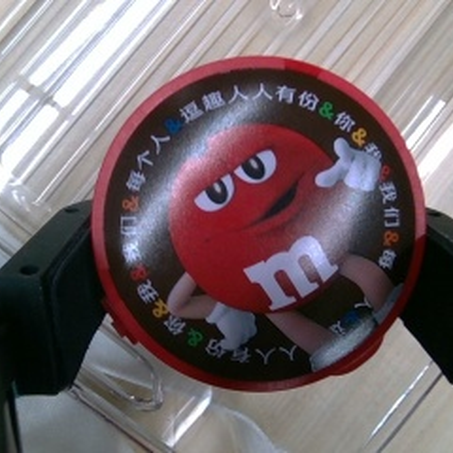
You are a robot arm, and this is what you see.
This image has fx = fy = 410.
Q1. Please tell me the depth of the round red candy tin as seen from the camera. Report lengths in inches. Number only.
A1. 3.2

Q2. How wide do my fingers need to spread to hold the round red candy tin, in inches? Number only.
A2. 2.6

